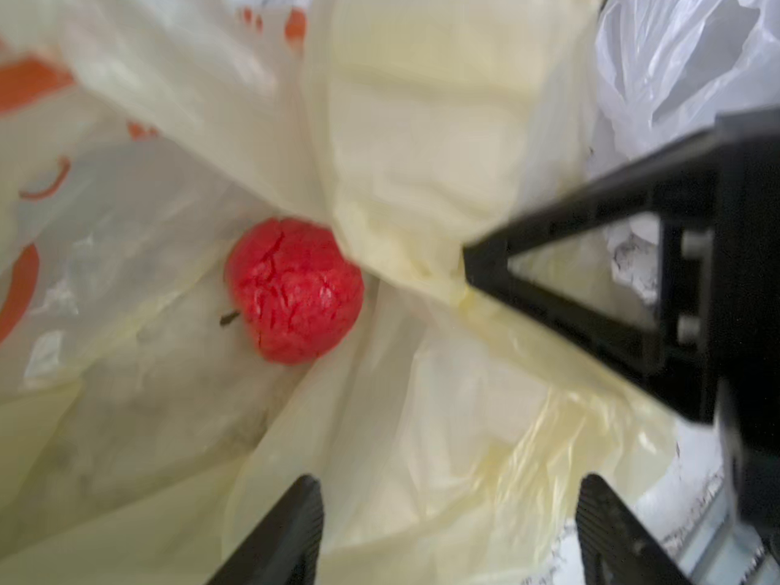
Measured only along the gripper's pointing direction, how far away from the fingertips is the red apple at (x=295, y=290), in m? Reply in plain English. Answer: The remaining forward travel before the fingers are even with the red apple at (x=295, y=290) is 0.10 metres.
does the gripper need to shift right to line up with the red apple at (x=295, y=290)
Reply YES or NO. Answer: NO
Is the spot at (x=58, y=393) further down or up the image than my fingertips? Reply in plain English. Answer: The spot at (x=58, y=393) is further up in the image.
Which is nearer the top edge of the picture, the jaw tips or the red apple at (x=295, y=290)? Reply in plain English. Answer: The red apple at (x=295, y=290) is nearer the top of the picture than the jaw tips.
